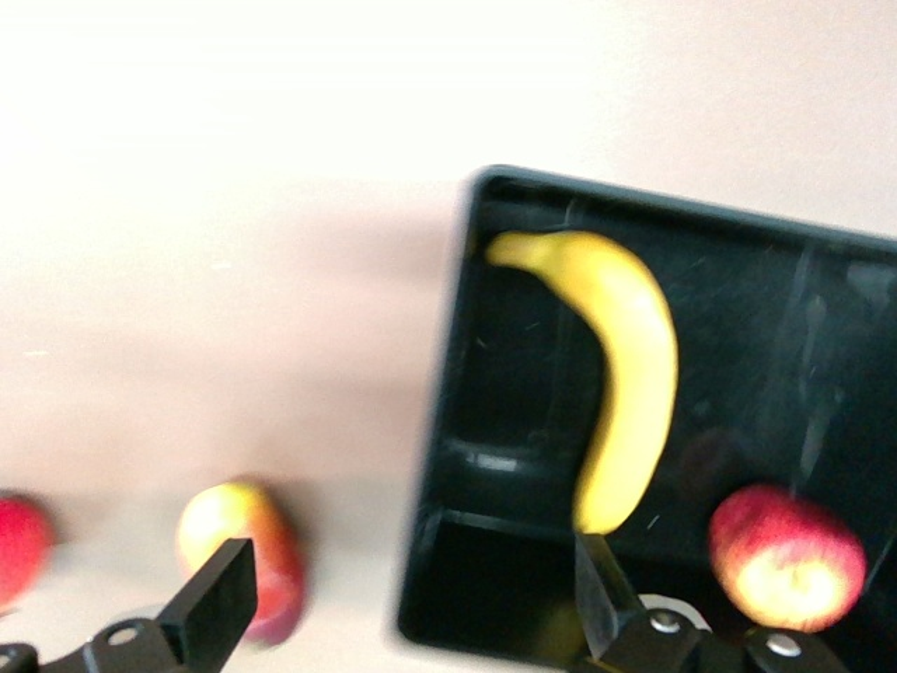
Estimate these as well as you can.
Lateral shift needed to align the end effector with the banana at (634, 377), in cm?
Right by 10.2 centimeters

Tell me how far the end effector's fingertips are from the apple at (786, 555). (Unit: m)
Around 0.244 meters

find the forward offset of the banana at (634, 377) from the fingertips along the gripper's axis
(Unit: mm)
Around 115 millimeters

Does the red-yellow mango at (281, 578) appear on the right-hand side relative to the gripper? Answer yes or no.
No

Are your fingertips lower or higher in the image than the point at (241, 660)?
Higher

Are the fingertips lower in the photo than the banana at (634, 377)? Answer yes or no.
Yes

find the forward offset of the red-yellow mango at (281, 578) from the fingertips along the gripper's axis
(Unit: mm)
Around 181 millimeters

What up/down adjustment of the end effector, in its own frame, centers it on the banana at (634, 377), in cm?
Up by 3.4 centimeters

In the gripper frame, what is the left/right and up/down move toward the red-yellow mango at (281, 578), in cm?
Left by 10.3 centimeters, down by 10.9 centimeters

